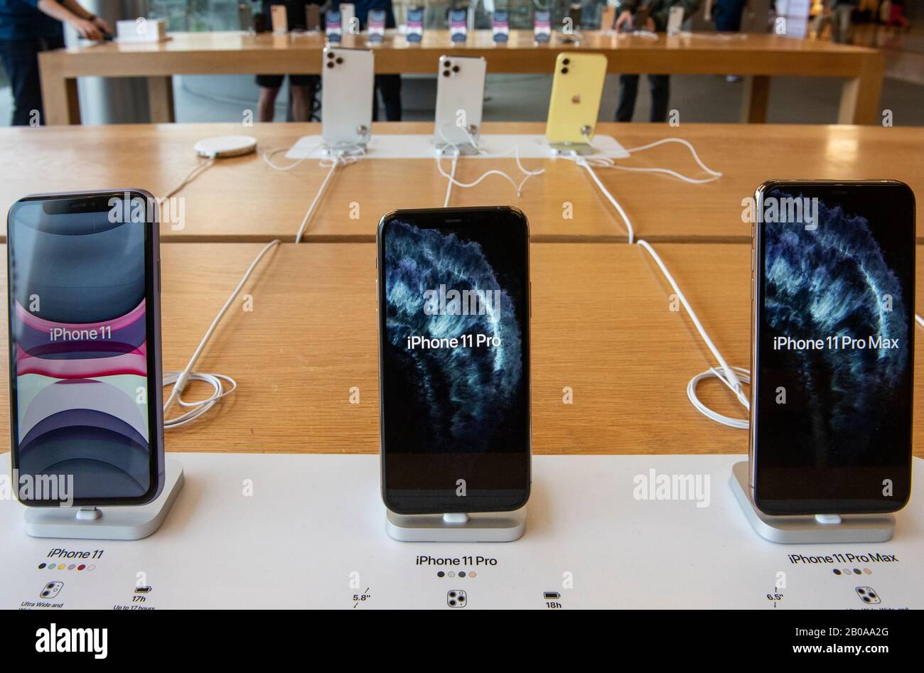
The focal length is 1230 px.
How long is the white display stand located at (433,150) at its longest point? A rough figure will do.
0.6 meters
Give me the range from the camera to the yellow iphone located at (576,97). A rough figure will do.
2.0 meters
